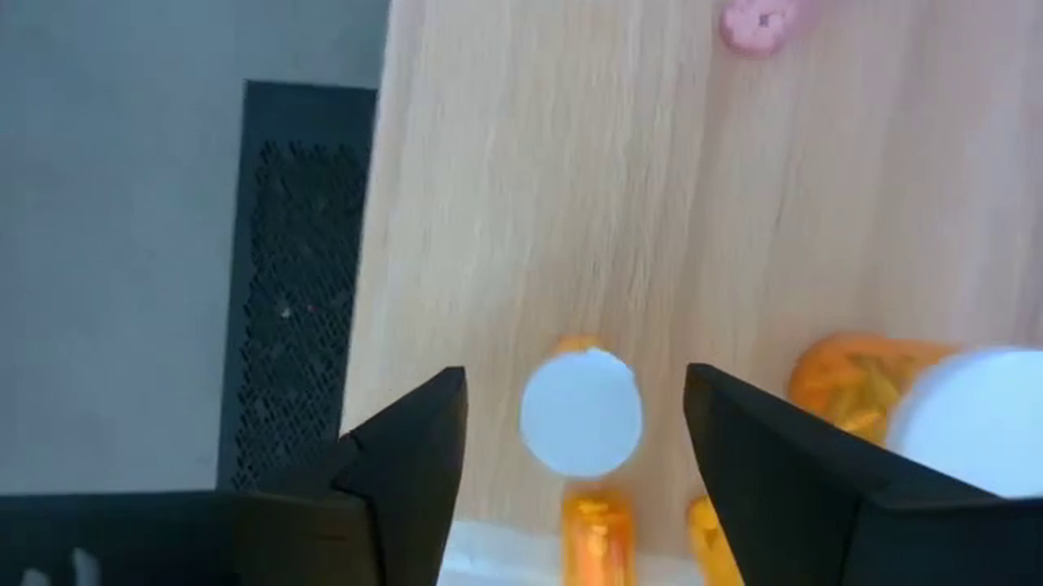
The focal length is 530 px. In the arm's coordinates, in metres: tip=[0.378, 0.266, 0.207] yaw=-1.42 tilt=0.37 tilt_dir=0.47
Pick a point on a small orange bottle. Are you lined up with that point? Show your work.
Small orange bottle: at (582, 412)
Going straight down, the gripper lands at: (575, 388)
Error right in the image ≈ 0.001 m
Error up in the image ≈ -0.005 m
Image right, in the arm's axes = (cos(yaw), sin(yaw)) = (cos(-1.42), sin(-1.42)) = (0.150, -0.989)
Image up, in the arm's axes = (-sin(yaw), cos(yaw)) = (0.989, 0.150)
Move = error right × image right + error up × image up = 0.001 × (0.150, -0.989) + (-0.005) × (0.989, 0.150) = (-0.005, -0.002) m
New position = tip + move = (0.378, 0.266) + (-0.005, -0.002) = (0.373, 0.264) m
Length of the move = √((-0.005)² + (-0.002)²) = 0.005 m
Lined up (within 0.02 m)? 0.005 < 0.02, so yes
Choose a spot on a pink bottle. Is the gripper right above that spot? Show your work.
Pink bottle: at (758, 25)
Going straight down, the gripper lands at: (575, 388)
Error right in the image ≈ 0.054 m
Error up in the image ≈ 0.102 m
Image right, in the arm's axes = (cos(yaw), sin(yaw)) = (cos(-1.42), sin(-1.42)) = (0.150, -0.989)
Image up, in the arm's axes = (-sin(yaw), cos(yaw)) = (0.989, 0.150)
Move = error right × image right + error up × image up = 0.054 × (0.150, -0.989) + 0.102 × (0.989, 0.150) = (0.109, -0.038) m
New position = tip + move = (0.378, 0.266) + (0.109, -0.038) = (0.487, 0.228) m
Length of the move = √(0.109² + (-0.038)²) = 0.115 m
Lined up (within 0.02 m)? 0.115 ≥ 0.02, so no
